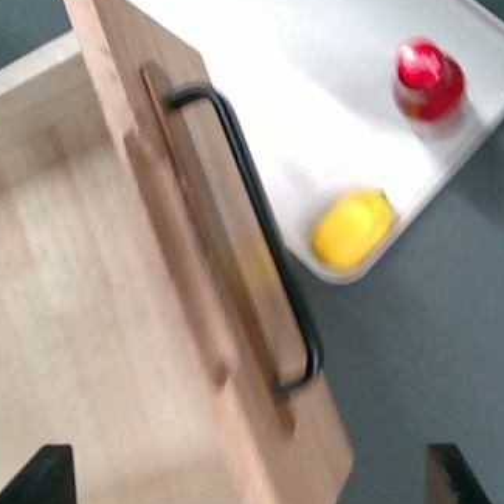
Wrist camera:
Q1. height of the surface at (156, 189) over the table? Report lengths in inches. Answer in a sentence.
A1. It's 12.2 inches up.

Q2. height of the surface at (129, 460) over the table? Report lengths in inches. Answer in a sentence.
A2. It's 8.4 inches up.

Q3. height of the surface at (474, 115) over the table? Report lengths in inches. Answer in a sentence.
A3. It's 0.0 inches up.

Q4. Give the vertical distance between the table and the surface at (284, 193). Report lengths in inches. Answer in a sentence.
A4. It's 0.0 inches up.

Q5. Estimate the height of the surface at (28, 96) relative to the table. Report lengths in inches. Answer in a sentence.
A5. Its height is 10.0 inches.

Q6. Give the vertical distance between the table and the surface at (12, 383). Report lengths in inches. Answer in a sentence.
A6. It's 8.3 inches up.

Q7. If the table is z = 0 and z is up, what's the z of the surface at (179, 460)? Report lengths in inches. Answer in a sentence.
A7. Its height is 8.5 inches.

